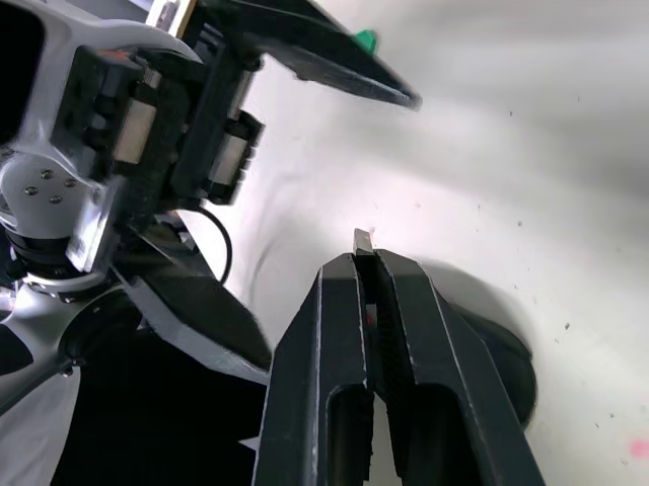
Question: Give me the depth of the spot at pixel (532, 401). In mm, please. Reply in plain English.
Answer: From the lens, the spot at pixel (532, 401) is about 161 mm away.

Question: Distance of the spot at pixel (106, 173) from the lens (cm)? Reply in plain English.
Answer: The spot at pixel (106, 173) appears at a camera distance of 11.7 cm.

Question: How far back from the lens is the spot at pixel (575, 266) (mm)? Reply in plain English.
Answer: The spot at pixel (575, 266) is at a depth of 164 mm.

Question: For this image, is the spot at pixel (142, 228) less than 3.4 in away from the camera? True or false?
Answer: False.

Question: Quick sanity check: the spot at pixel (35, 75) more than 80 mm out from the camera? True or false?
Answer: True.

